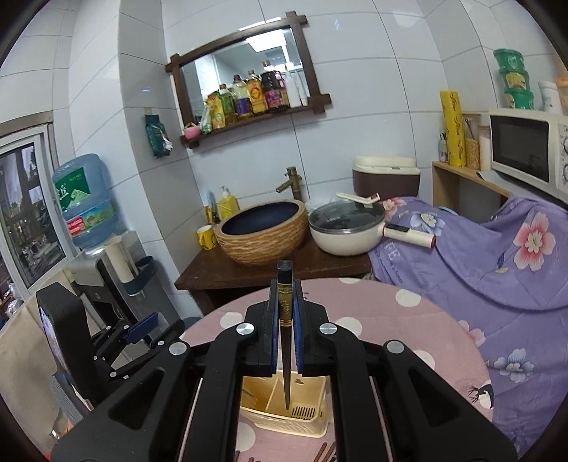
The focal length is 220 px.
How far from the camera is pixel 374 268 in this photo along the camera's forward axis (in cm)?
66.8

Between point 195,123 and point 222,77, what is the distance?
28.7 centimetres

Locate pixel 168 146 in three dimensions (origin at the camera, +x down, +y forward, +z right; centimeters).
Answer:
(-36.1, 81.8, -50.8)

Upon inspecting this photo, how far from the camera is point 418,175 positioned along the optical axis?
762mm

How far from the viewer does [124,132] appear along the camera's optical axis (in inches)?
25.54

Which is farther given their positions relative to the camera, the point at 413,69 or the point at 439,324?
the point at 413,69

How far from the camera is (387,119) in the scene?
0.880 meters

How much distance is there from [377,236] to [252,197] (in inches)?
27.22

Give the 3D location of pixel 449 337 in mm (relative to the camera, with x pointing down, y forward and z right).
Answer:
(235, 327, 359)

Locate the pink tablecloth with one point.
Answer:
(408, 341)

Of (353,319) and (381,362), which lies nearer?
(381,362)

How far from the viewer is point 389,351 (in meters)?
0.060

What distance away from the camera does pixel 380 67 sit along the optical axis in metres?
0.768

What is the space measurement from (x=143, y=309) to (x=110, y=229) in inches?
15.09

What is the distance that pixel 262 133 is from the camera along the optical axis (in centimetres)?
99.3

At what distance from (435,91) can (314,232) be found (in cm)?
99.7

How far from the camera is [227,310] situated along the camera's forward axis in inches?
24.43
